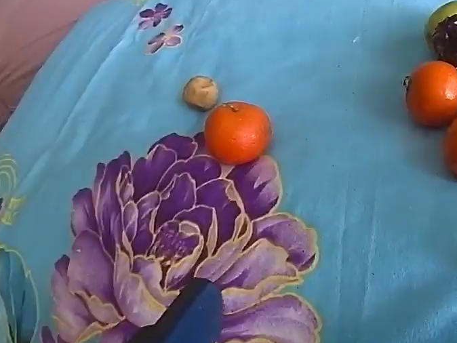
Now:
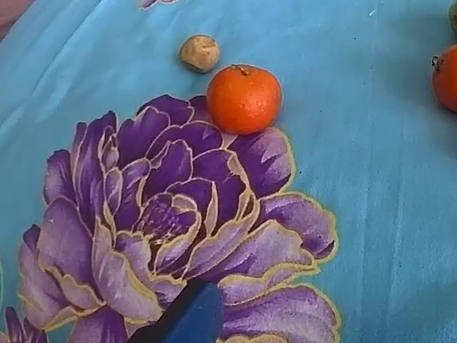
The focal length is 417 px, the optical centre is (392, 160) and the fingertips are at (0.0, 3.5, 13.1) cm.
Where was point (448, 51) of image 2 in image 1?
[417, 70]
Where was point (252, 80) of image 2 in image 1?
[241, 115]
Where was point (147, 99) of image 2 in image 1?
[157, 138]
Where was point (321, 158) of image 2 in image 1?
[305, 181]
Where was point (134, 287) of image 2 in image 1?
[149, 303]
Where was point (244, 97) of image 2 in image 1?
[235, 132]
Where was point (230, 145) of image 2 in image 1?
[228, 174]
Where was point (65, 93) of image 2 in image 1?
[86, 137]
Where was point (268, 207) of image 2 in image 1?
[260, 227]
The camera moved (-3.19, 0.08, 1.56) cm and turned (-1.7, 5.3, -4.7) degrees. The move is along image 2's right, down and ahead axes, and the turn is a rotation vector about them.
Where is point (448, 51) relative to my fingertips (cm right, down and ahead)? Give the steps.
Match in image 1: (417, 70)
Lens distortion: small
Without the rotation = (417, 70) rotated by (1.7, -5.3, 4.7) degrees = (386, 58)
Disparity in x = 386 - 448 = -62 px
Pixels from centre = 386 - 392 = -6 px
Depth = (focal length * move right - pixels from centre * move ahead) / disparity = (417 * (-3.19) - (-6) * 1.56) / (-62) = (-1330.23 - (-9.36)) / (-62) = -1320.87 / (-62) = 21.3 cm
Right of the camera ~ 3.0 cm
Down from the camera ~ -5.7 cm
From the fingertips = (right, down, depth) - fingertips = (3.0, -5.7, 21.3) - (0.0, 3.5, 13.1) = (3.0, -9.2, 8.2) cm
Between the fingers? no
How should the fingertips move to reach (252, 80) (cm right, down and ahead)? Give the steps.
Match in image 1: (241, 115)
Lens distortion: small
Without the rotation = (241, 115) rotated by (1.7, -5.3, 4.7) degrees = (200, 86)
Disparity in x = 200 - 252 = -52 px
Pixels from centre = 200 - 392 = -192 px
Depth = (focal length * move right - pixels from centre * move ahead) / disparity = (417 * (-3.19) - (-192) * 1.56) / (-52) = (-1330.23 - (-299.52)) / (-52) = -1030.71 / (-52) = 19.8 cm
Right of the camera ~ -7.0 cm
Down from the camera ~ -4.0 cm
From the fingertips = (right, down, depth) - fingertips = (-7.0, -4.0, 19.8) - (0.0, 3.5, 13.1) = (-7.0, -7.5, 6.7) cm
Between the fingers? no
